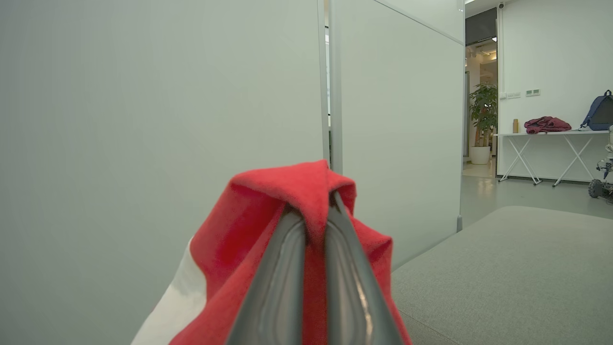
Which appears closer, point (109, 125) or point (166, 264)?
point (109, 125)

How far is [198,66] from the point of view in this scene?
51.3 cm

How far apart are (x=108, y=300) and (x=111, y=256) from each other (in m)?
0.095

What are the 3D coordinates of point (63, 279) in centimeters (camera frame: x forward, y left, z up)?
(41.1, 45.8, -21.7)

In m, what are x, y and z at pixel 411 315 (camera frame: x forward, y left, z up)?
(0.485, -0.221, -0.320)

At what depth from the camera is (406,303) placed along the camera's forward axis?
51.3 cm

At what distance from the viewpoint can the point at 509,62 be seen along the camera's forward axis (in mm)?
3375

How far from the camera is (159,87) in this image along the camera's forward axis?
0.474 meters

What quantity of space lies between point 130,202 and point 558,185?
4.555m

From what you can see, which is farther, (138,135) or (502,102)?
(502,102)

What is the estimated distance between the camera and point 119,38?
426 mm

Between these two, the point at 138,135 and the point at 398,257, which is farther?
the point at 398,257

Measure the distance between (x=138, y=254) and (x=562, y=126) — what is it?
4360mm

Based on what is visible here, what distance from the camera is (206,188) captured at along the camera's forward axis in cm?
55.5

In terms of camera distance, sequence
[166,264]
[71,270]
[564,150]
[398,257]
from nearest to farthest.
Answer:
[71,270], [166,264], [398,257], [564,150]

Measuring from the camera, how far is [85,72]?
1.320ft

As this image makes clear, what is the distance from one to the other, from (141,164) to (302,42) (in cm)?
52.5

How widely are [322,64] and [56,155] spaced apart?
2.201 ft

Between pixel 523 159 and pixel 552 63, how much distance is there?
133.4cm

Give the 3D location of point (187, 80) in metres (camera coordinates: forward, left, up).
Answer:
(0.504, 0.259, 0.184)

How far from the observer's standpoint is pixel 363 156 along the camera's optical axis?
34.33 inches

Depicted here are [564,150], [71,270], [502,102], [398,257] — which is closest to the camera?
[71,270]

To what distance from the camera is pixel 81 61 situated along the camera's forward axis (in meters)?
0.397
